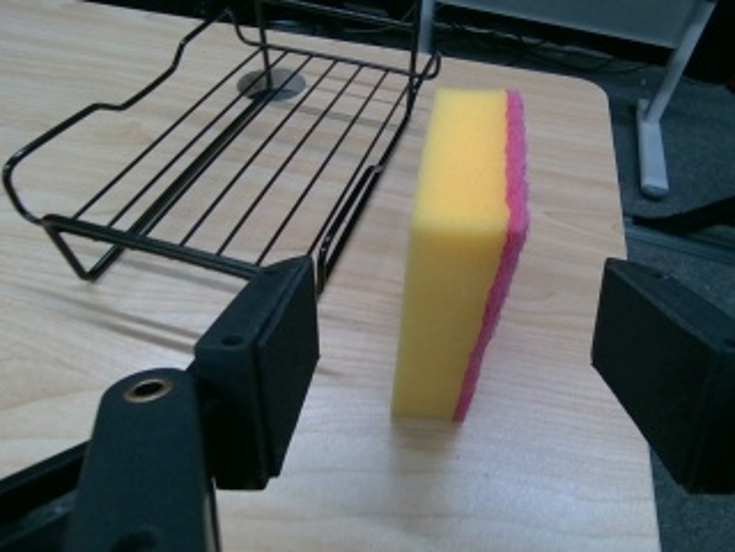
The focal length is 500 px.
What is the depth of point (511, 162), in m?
0.138
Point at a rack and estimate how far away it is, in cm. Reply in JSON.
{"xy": [230, 189], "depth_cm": 28.9}
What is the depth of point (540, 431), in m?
0.205
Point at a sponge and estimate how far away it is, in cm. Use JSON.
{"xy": [467, 228], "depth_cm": 12.3}
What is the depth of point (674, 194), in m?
1.359
